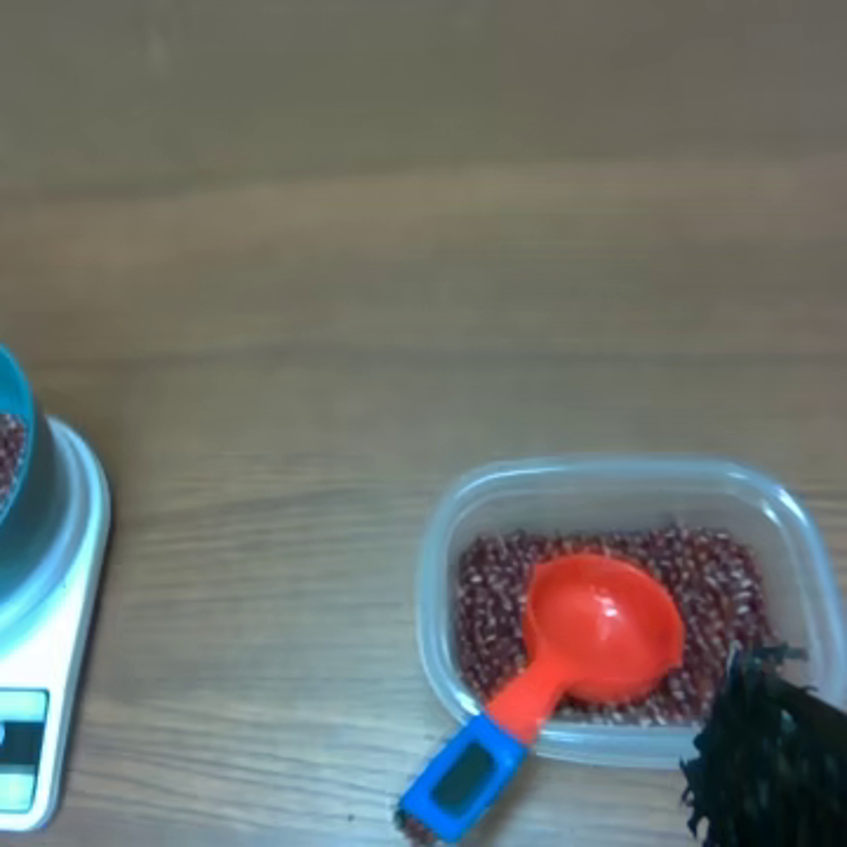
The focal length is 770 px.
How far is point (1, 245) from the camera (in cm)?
58.0
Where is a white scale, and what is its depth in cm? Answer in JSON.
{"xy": [15, 650], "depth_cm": 38.7}
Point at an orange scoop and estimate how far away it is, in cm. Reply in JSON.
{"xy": [601, 612], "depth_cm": 34.1}
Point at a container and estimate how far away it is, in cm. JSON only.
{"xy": [565, 492], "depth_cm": 34.0}
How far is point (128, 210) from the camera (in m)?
0.576
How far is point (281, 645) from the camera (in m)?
0.389
